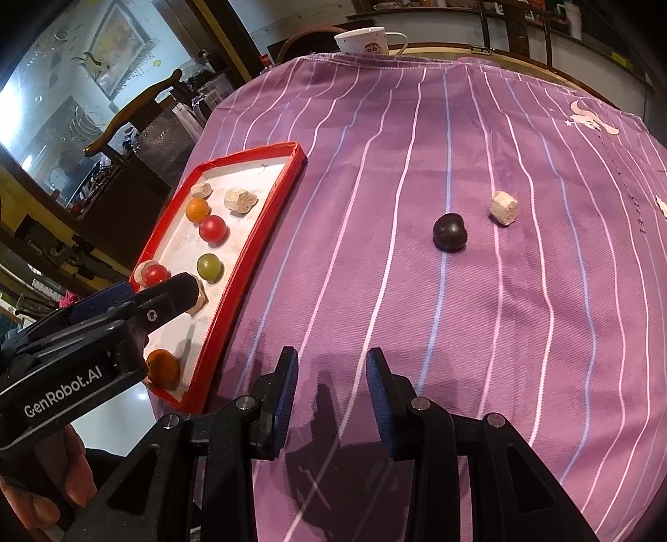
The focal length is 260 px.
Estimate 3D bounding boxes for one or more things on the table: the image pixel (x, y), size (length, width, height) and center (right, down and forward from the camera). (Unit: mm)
- dark purple round fruit: [450, 234], [24, 23, 18], [85, -27, 174] mm

